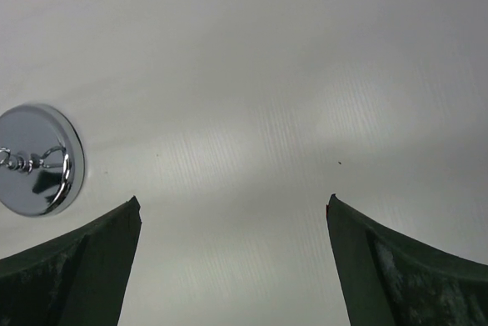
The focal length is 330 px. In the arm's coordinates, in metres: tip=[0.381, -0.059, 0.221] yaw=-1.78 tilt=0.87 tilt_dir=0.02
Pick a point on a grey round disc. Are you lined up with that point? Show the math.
Grey round disc: pixel (28, 129)
Where the gripper would land if lowered vertically: (291, 178)
Error right in the picture ≈ -0.325 m
Error up in the picture ≈ 0.060 m
Picture right, in the arm's axes = (cos(yaw), sin(yaw)) = (cos(-1.78), sin(-1.78)) = (-0.208, -0.978)
Picture up, in the arm's axes = (-sin(yaw), cos(yaw)) = (0.978, -0.208)
Move = error right × picture right + error up × picture up = -0.325 × (-0.208, -0.978) + 0.060 × (0.978, -0.208) = (0.126, 0.305) m
New position = tip + move = (0.381, -0.059) + (0.126, 0.305) = (0.507, 0.246) m
Distance to move = √(0.126² + 0.305²) = 0.330 m
Lined up (within 0.02 m)? 0.330 ≥ 0.02, so no
